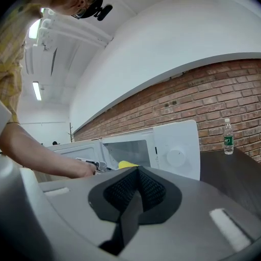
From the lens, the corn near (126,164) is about 358 millimeters away.
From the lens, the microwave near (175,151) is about 134 millimeters away.
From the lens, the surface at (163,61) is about 452 millimeters away.
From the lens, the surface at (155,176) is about 75 millimeters away.
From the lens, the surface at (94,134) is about 1594 millimeters away.
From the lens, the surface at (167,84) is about 568 millimeters away.
